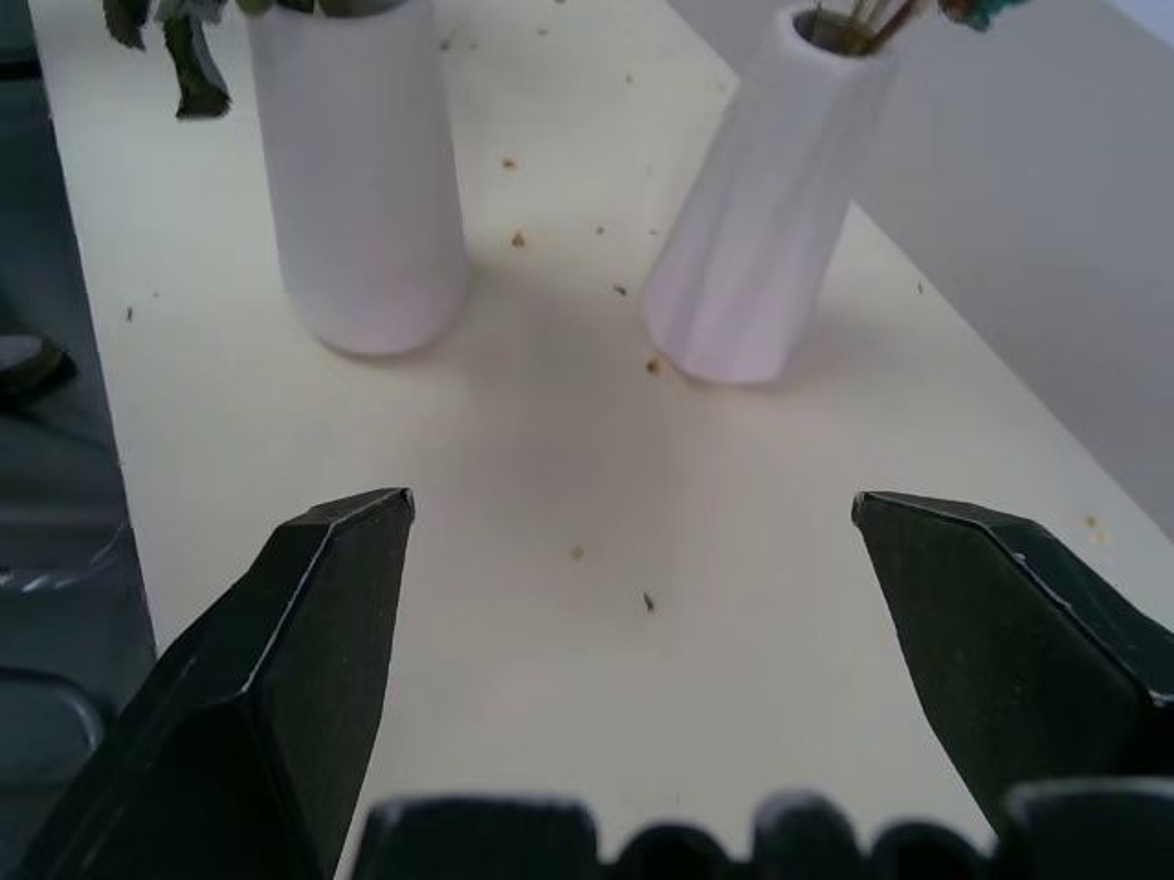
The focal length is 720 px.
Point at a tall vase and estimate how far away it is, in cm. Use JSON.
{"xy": [353, 109], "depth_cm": 22.7}
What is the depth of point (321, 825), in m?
0.067
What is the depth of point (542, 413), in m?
0.320
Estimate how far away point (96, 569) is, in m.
0.527
